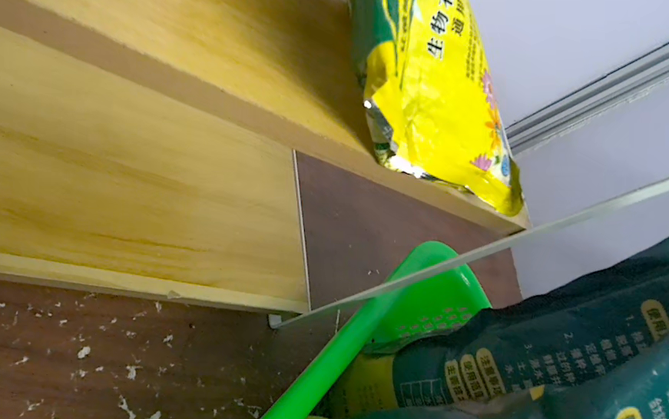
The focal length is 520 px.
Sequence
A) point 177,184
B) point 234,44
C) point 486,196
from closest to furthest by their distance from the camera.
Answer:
point 234,44, point 486,196, point 177,184

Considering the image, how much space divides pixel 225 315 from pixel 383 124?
240 millimetres

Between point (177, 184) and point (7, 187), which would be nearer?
point (7, 187)

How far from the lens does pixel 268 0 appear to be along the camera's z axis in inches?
6.87

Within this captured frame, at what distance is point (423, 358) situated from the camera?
34.2 cm

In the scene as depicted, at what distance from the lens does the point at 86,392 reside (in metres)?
0.281

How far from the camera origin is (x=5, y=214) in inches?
9.74

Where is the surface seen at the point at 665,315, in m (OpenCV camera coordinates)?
(0.153, 0.046, 0.256)

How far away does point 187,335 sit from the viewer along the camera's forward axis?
0.344 meters

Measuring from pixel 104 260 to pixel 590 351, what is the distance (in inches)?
10.31

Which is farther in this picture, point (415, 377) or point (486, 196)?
point (415, 377)

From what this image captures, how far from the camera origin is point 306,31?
0.186 m

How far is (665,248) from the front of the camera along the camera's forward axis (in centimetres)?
27.0

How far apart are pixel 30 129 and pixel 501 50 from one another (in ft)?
2.209

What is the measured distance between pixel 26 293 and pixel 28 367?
1.49 inches

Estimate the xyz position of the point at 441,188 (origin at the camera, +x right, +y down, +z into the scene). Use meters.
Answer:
(0.043, -0.008, 0.221)

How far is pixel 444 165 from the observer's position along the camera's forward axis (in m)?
0.204

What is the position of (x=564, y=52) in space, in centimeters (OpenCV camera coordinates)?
(33.4, -21.6, 79.4)

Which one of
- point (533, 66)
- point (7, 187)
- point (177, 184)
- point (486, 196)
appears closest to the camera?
point (486, 196)

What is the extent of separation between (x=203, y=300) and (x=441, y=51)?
0.209 m

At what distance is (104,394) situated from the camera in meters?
0.289

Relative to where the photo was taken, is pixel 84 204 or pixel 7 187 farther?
pixel 84 204

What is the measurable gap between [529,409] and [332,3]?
0.186 meters
